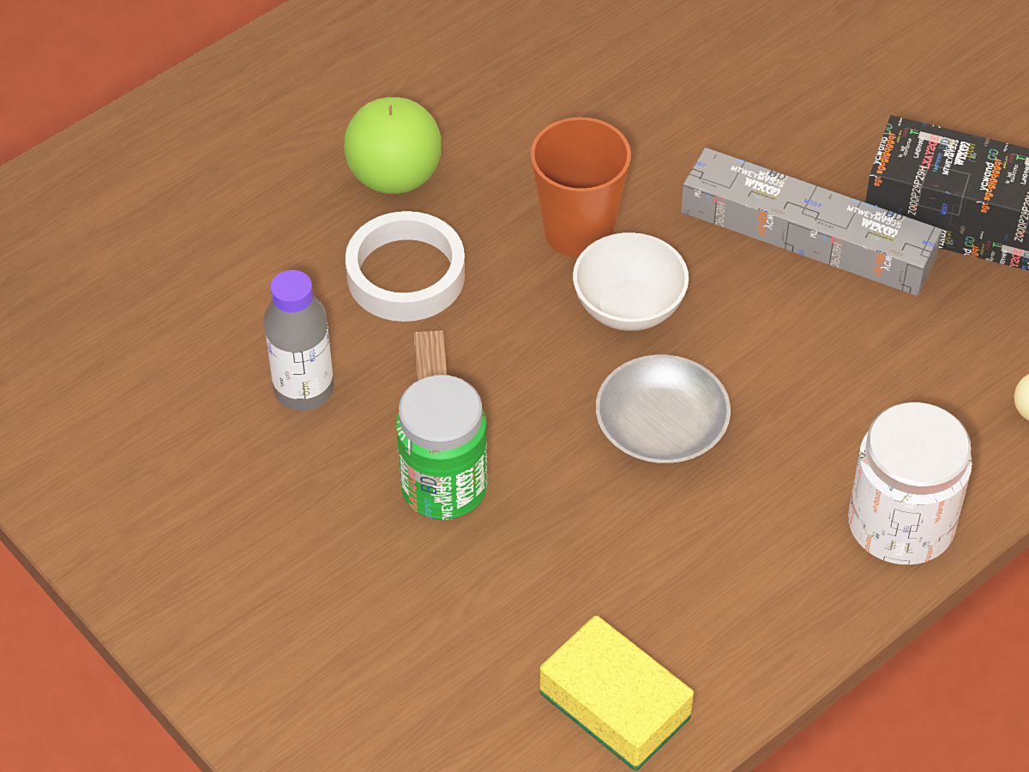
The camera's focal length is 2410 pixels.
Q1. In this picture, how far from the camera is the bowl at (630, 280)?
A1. 1.93 metres

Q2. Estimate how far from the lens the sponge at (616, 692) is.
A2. 1.67 metres

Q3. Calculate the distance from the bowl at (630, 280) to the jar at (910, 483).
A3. 0.34 metres

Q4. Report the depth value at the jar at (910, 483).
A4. 1.69 metres

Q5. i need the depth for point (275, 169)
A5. 2.01 metres

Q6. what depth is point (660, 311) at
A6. 1.91 metres

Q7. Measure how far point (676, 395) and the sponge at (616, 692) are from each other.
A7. 0.29 metres

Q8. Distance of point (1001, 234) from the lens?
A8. 1.92 metres

